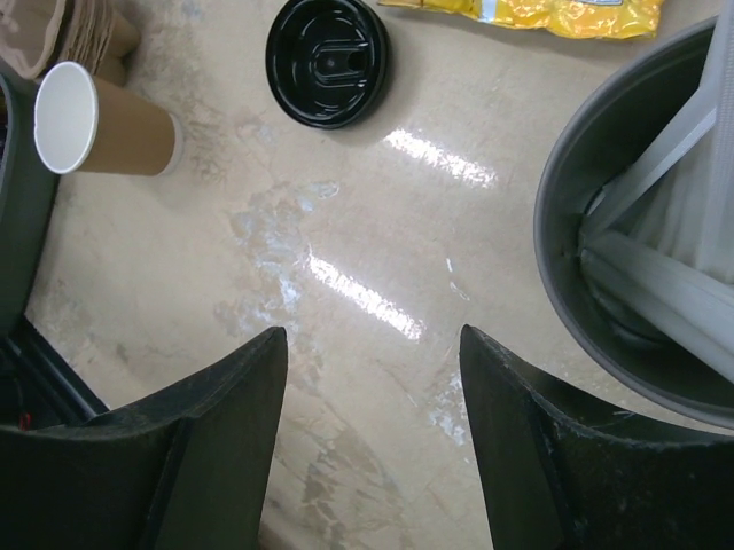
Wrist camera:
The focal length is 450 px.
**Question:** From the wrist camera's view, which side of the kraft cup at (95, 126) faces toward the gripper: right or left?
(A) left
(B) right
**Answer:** B

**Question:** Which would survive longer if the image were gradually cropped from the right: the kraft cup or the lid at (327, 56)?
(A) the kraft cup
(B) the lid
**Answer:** A

